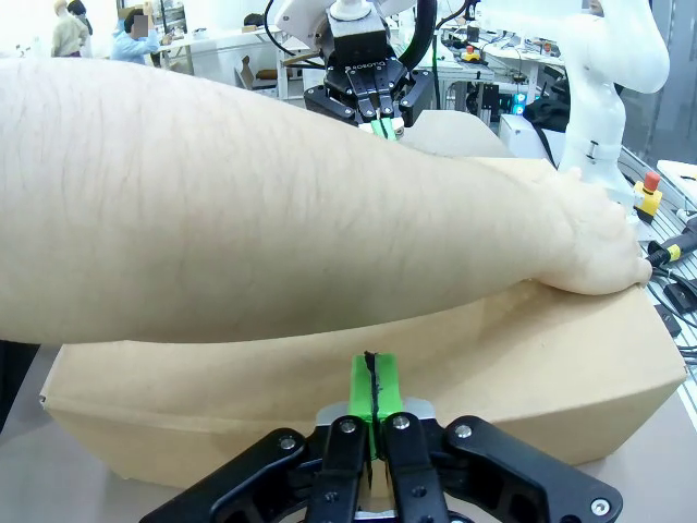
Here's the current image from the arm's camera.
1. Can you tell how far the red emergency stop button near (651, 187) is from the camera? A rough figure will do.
About 0.66 m
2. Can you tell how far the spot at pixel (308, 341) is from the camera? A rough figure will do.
About 0.19 m
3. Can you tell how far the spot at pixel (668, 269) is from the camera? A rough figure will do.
About 0.53 m
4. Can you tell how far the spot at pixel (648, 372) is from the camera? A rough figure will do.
About 0.16 m
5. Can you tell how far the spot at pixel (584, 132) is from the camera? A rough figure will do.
About 0.58 m
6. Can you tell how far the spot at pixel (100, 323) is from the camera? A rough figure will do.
About 0.10 m
